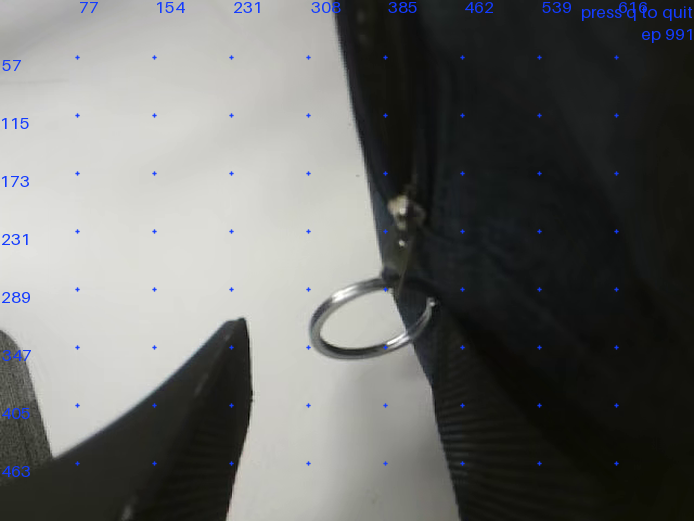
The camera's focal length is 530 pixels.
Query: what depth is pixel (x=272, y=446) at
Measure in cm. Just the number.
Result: 17.7
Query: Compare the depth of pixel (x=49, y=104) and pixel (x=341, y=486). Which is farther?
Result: pixel (x=49, y=104)
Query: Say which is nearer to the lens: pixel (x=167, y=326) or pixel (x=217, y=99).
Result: pixel (x=167, y=326)
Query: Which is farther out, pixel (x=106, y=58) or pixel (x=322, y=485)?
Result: pixel (x=106, y=58)
